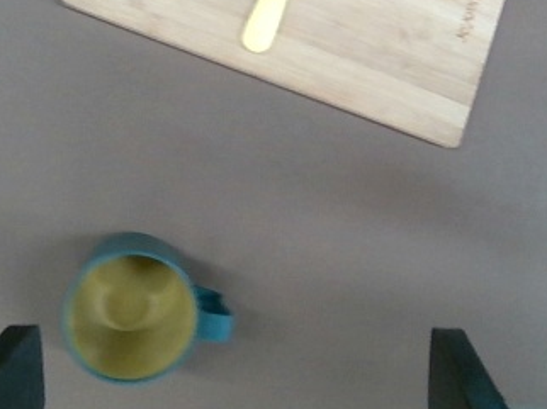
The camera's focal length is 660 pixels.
- Where does the cup sit laterally compared with the fingertips? Use centimeters. Number only. Use signs: + is right.
= -9.4
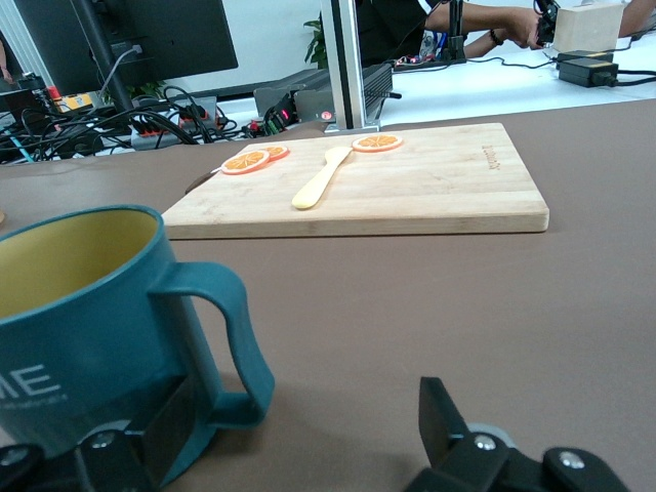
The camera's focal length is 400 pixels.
- Where does the cup sit laterally compared with the fingertips? Use centimeters. Number only. Positive means right.
= -6.0
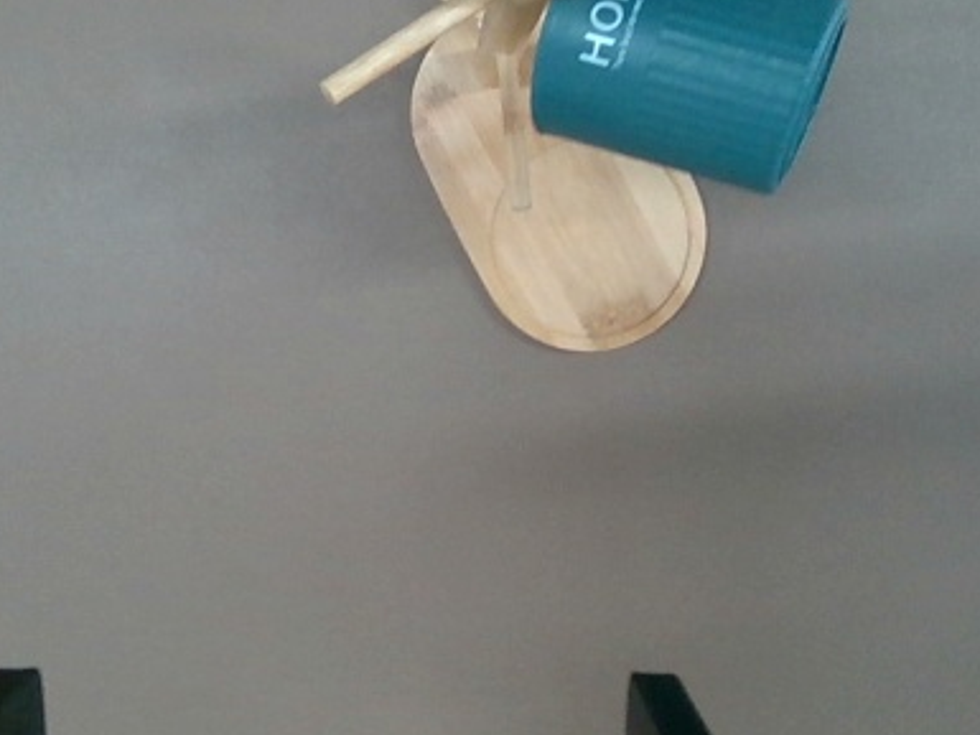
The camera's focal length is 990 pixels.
- Where does the cup sit laterally compared with the fingertips? Use centimeters. Number only. Count right as positive.
= 11.0
